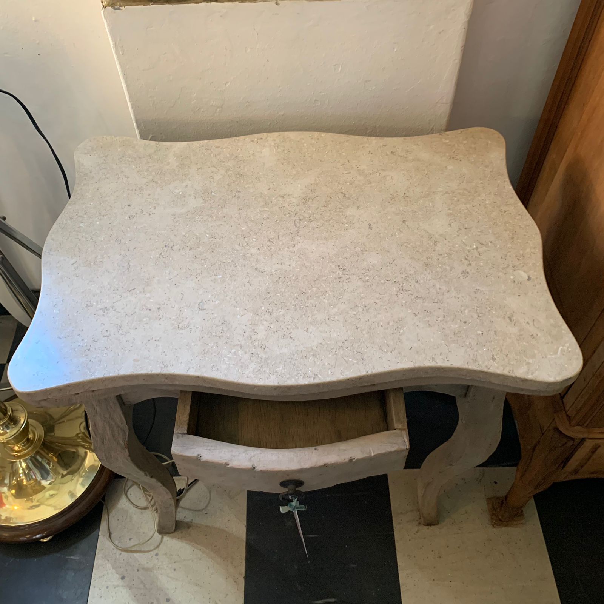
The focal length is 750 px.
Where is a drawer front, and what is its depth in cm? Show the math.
Location: (291, 459)
Edge pixels: (174, 458), (407, 447)
Apparent size = √((407 − 174)² + (458 − 447)²) = 233 px
Actual size ≈ 33.0 cm
Depth = focal length × actual size / apparent size = 750 × 33.0 / 233 = 106.2 cm
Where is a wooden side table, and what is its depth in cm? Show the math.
Location: (291, 298)
Edge pixels: (38, 306), (545, 289)
Apparent size = √((545 − 38)² + (306 − 289)²) = 507 px
Actual size ≈ 72.6 cm
Depth = focal length × actual size / apparent size = 750 × 72.6 / 507 = 107.4 cm
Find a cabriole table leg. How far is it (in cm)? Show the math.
Location: (130, 455)
Edge pixels: (94, 401), (175, 523)
Apparent size = √((175 − 94)² + (523 − 401)²) = 146 px
Actual size ≈ 23.8 cm
Depth = focal length × actual size / apparent size = 750 × 23.8 / 146 = 122.3 cm
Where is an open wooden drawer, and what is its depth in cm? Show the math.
Location: (290, 439)
Edge pixels: (172, 442), (407, 435)
Apparent size = √((407 − 172)² + (442 − 435)²) = 235 px
Actual size ≈ 35.4 cm
Depth = focal length × actual size / apparent size = 750 × 35.4 / 235 = 113.0 cm
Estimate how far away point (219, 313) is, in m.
1.029
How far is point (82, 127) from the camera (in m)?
1.416
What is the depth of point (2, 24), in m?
1.237
